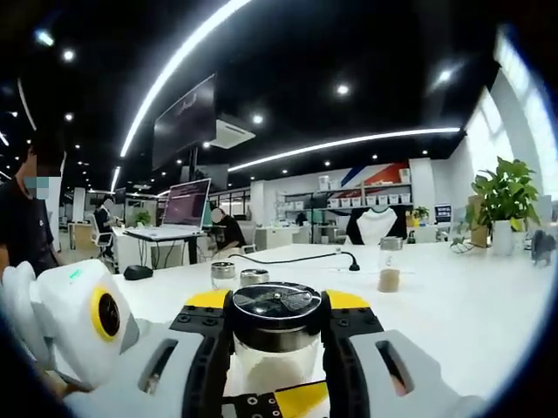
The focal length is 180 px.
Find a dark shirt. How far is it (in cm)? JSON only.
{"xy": [227, 234], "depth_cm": 235.0}
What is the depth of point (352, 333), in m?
0.062
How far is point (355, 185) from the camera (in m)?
5.219
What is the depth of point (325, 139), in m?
4.215
